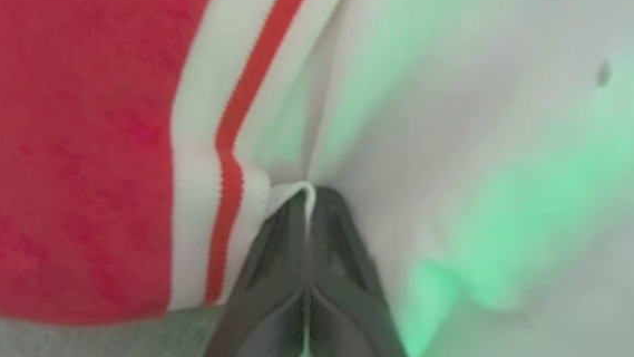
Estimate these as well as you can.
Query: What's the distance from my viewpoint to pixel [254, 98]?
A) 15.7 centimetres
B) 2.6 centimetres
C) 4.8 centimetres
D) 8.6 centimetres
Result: D) 8.6 centimetres
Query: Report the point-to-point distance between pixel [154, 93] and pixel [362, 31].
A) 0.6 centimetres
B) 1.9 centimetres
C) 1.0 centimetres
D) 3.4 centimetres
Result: D) 3.4 centimetres
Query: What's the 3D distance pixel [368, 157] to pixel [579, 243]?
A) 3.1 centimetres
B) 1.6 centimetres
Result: A) 3.1 centimetres
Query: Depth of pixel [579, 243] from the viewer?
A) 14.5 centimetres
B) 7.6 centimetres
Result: B) 7.6 centimetres
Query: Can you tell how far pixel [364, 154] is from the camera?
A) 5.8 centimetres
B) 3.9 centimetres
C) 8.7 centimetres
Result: C) 8.7 centimetres
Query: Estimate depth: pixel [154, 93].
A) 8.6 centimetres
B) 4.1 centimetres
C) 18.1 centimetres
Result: A) 8.6 centimetres
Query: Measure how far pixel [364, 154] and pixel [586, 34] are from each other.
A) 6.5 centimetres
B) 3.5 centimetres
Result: B) 3.5 centimetres
